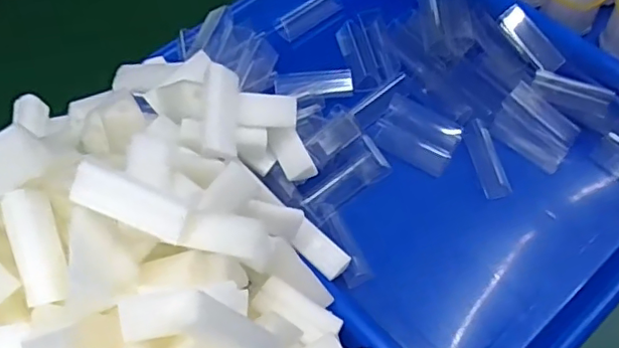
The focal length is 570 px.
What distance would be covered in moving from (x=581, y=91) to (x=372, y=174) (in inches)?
6.33

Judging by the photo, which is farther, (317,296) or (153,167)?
(317,296)

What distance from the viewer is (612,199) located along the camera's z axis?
14.59 inches

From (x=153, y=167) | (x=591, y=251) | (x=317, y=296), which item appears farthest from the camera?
(x=591, y=251)

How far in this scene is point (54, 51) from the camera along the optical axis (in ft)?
6.410

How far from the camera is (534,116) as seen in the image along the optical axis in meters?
0.393

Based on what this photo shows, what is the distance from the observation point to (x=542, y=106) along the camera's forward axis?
39.3 centimetres

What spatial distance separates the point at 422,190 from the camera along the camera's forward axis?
0.380m

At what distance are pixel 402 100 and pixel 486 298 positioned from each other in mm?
152

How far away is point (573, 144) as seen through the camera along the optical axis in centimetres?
38.8

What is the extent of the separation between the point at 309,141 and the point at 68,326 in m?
0.207

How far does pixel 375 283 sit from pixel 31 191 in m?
0.195

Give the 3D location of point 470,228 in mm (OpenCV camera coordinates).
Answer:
(111, 38, 377)

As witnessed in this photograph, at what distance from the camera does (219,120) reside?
307mm

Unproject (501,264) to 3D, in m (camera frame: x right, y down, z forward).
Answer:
(0.130, 0.060, 0.365)

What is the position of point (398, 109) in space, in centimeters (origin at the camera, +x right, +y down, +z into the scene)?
(6.5, -4.4, 40.7)

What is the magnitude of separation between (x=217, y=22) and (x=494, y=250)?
250 millimetres

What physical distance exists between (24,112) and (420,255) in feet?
0.829

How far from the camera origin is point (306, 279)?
30.1 centimetres

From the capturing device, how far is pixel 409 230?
371 mm

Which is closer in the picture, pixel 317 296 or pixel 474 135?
pixel 317 296

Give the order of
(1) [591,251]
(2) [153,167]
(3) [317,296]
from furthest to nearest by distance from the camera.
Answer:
(1) [591,251] → (3) [317,296] → (2) [153,167]

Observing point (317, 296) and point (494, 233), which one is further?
point (494, 233)
